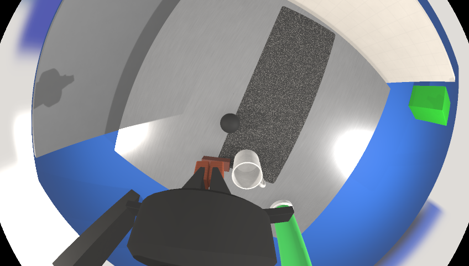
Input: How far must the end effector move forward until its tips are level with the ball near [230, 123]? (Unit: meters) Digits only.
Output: 0.265
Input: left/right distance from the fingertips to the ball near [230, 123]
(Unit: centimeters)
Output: 1.8 right
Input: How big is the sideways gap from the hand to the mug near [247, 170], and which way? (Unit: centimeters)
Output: 7.0 right
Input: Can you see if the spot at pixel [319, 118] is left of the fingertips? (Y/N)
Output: N.
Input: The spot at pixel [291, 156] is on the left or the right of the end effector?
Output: right
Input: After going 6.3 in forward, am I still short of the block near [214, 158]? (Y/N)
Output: Y.
